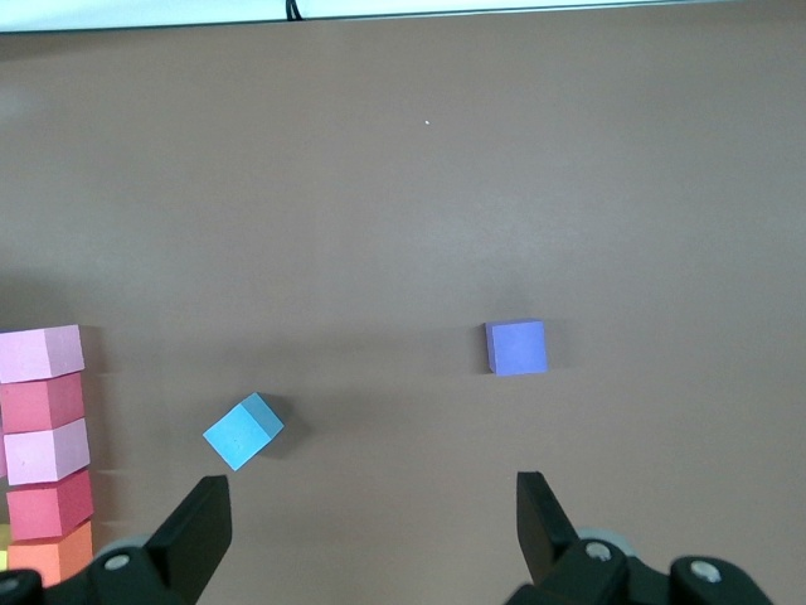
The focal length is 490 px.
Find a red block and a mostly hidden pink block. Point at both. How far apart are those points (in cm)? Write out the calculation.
Red block: pixel (43, 509), depth ≈ 58.9 cm
Mostly hidden pink block: pixel (40, 403), depth ≈ 58.3 cm
Offset in the image plane ≈ 13.0 cm
Depth offset = 58.9 − 58.3 = 0.6 cm
Total distance = √(offset in the image plane² + depth offset²) = √(13.0² + 0.6²) = 13.0 cm
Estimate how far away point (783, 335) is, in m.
0.615
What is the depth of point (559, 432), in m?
0.628
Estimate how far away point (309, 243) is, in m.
0.624
